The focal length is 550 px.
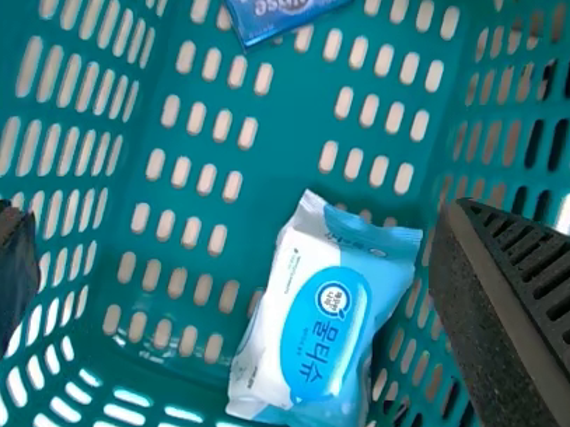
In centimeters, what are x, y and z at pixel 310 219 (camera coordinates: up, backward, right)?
(-0.3, -33.9, 1.5)

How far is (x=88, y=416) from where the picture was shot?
12.37 inches

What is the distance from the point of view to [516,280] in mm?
90

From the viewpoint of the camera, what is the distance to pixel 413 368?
316 millimetres

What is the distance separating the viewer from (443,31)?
34.7cm

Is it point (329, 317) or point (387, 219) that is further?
point (387, 219)

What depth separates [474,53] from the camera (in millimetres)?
336

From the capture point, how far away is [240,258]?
36.7 cm

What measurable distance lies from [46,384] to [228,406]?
108mm

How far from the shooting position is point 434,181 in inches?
13.79

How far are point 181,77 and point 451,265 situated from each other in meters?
0.28

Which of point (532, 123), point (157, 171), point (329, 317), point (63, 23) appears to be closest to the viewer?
point (63, 23)

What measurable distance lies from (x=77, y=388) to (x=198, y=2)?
248 millimetres

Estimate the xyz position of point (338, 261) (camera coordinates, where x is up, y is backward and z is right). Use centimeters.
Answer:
(-2.7, -32.2, 3.1)

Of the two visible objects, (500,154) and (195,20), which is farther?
(195,20)

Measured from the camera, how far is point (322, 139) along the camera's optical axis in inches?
14.11

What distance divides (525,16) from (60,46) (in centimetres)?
23.6

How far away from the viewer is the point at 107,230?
353mm

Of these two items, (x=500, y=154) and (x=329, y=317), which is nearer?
(x=500, y=154)

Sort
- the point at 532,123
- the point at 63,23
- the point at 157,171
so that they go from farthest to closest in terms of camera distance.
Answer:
the point at 157,171
the point at 532,123
the point at 63,23

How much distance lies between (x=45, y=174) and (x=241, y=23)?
0.15 m

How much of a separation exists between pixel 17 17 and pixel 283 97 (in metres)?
0.19

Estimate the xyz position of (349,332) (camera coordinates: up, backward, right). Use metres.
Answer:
(-0.067, -0.316, 0.036)
